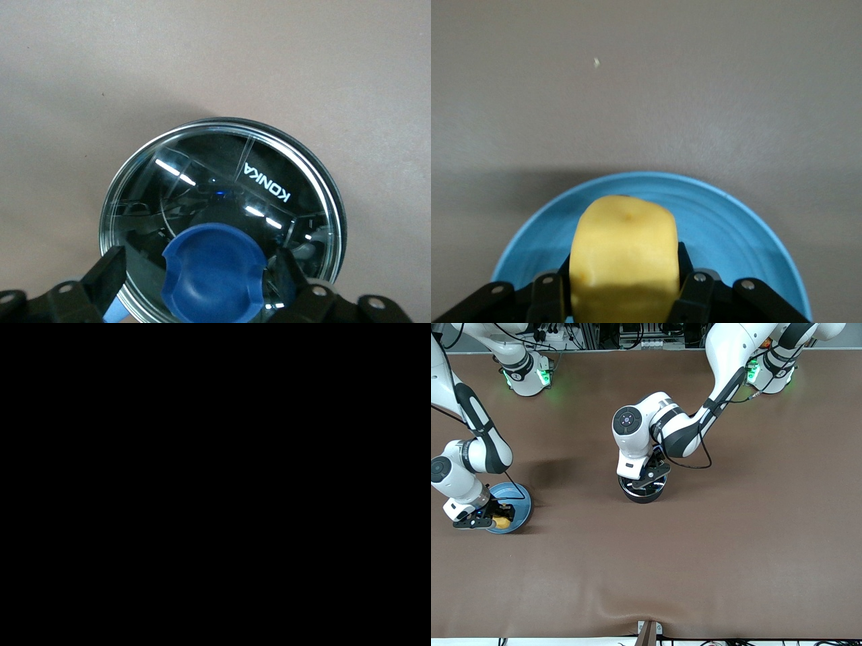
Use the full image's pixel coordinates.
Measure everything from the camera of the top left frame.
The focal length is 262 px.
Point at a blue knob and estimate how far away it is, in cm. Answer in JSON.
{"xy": [215, 272], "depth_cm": 14.0}
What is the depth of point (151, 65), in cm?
25.3
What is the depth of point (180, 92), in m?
0.254
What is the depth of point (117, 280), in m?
0.139
